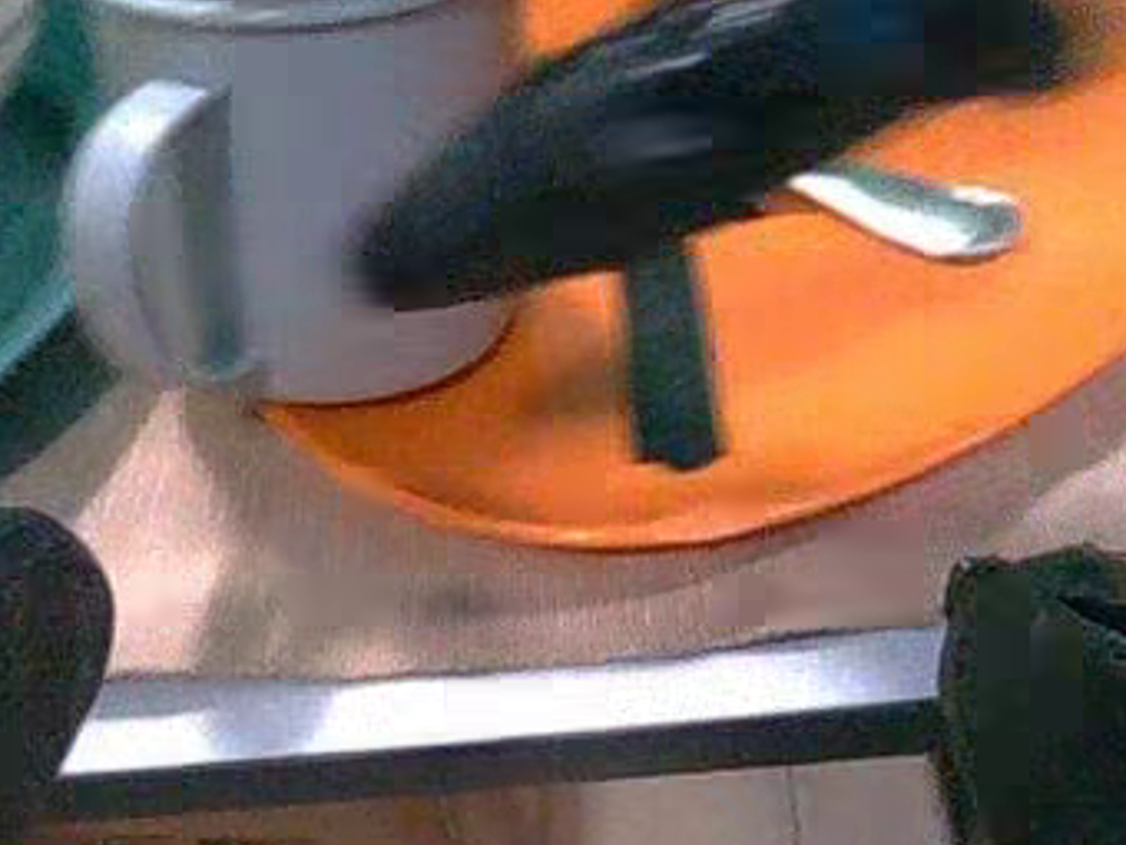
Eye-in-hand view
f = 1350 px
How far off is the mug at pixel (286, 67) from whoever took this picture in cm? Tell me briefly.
Close to 20.2 centimeters.

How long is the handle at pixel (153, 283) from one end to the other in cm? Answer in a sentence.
I make the handle at pixel (153, 283) about 4.5 centimeters.

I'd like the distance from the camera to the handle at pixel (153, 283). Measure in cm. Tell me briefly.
Roughly 20.9 centimeters.

